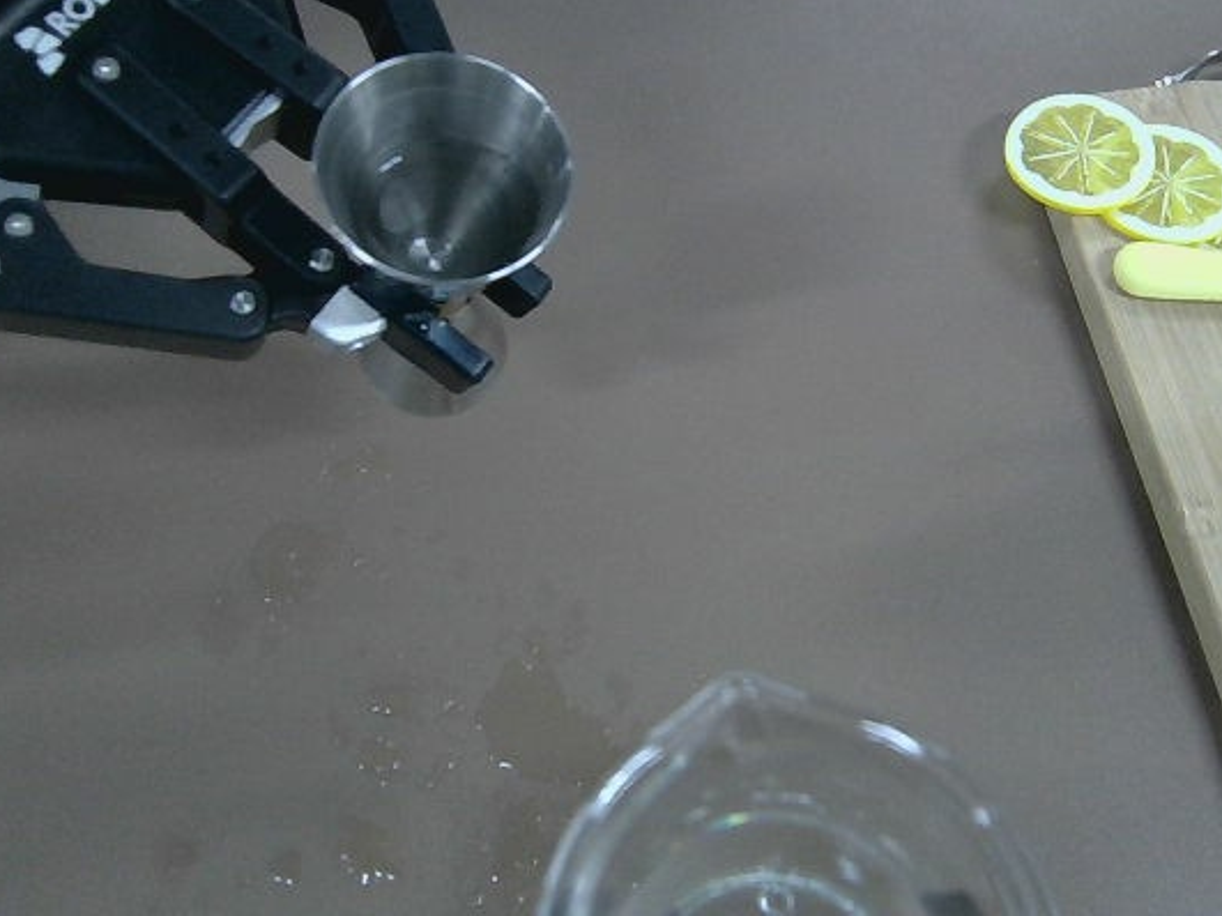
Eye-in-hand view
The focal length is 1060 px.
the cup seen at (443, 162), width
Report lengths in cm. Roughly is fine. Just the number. 5
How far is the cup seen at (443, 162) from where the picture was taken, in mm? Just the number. 229
